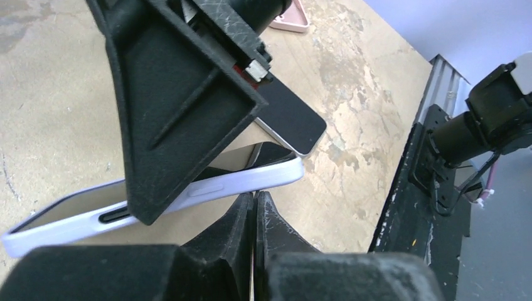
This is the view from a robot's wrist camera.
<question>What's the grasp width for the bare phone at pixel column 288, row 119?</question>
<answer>8.3cm</answer>
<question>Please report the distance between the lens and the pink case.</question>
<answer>40.5cm</answer>
